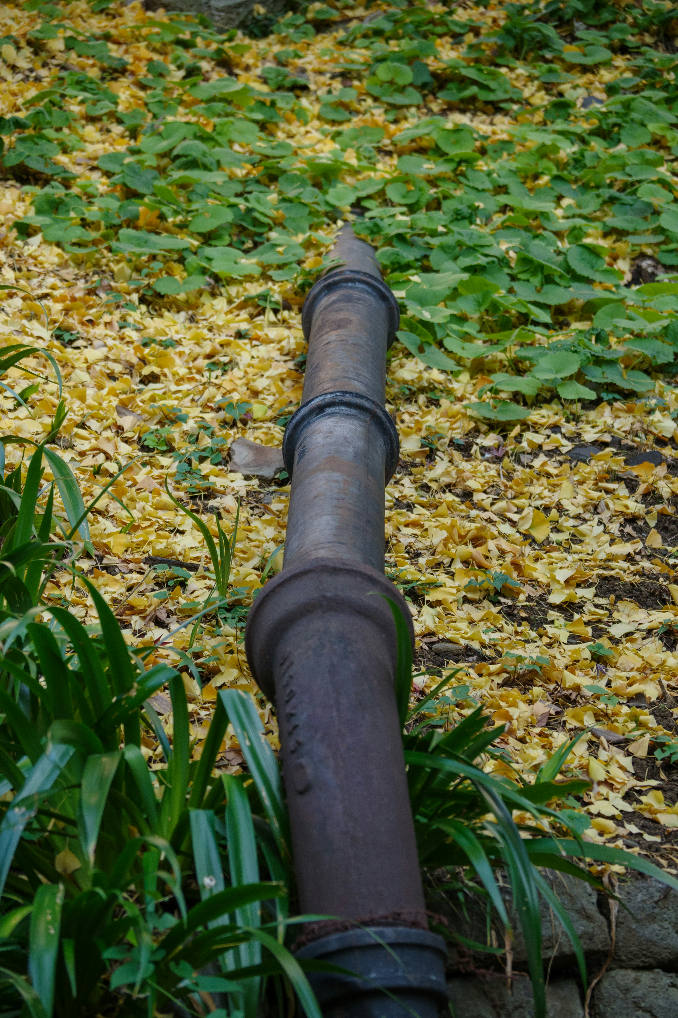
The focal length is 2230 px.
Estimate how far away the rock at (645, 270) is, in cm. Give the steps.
Endpoints: (630, 272), (668, 272)
True size ≈ 6.7 cm
Size in pixels = 668 − 630 = 38 px
Distance = focal length × true size ÷ size in pixels = 2230 × 6.7 ÷ 38 = 393.2 cm
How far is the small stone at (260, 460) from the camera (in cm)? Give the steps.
Endpoints: (230, 451), (284, 467)
True size ≈ 8.5 cm
Size in pixels = √((284 − 230)² + (467 − 451)²) = 56 px
Distance = focal length × true size ÷ size in pixels = 2230 × 8.5 ÷ 56 = 338.5 cm
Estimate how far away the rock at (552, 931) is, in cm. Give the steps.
Endpoints: (429, 920), (608, 922)
True size ≈ 22.0 cm
Size in pixels = √((608 − 429)² + (922 − 920)²) = 179 px
Distance = focal length × true size ÷ size in pixels = 2230 × 22.0 ÷ 179 = 274.1 cm
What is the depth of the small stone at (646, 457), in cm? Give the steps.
Endpoints: (626, 458), (663, 459)
True size ≈ 5.8 cm
Size in pixels = √((663 − 626)² + (459 − 458)²) = 37 px
Distance = focal length × true size ÷ size in pixels = 2230 × 5.8 ÷ 37 = 349.6 cm
